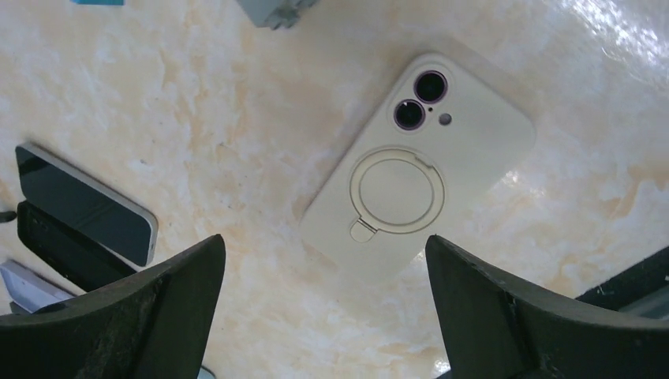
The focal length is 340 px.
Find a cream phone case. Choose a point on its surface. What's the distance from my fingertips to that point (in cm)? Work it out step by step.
Where the fingertips would meet: at (325, 239), depth ~ 14.9 cm
Cream phone case: at (412, 174), depth ~ 19.8 cm
Ahead = object depth - fingertip depth = 19.8 - 14.9 = 4.9 cm
Right of the fingertips ~ 4.9 cm
Down from the fingertips ~ -3.1 cm
Straight-line distance = sqrt(ahead**2 + right**2 + down**2) = sqrt(4.9**2 + 4.9**2 + (-3.1)**2) = 7.6 cm
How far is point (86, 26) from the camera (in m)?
0.236
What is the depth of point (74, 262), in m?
0.378
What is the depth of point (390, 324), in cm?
27.3
